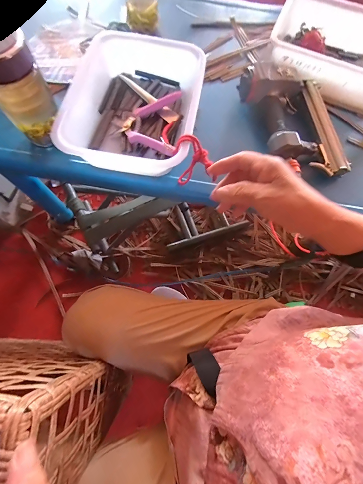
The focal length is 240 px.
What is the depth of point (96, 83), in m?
0.389
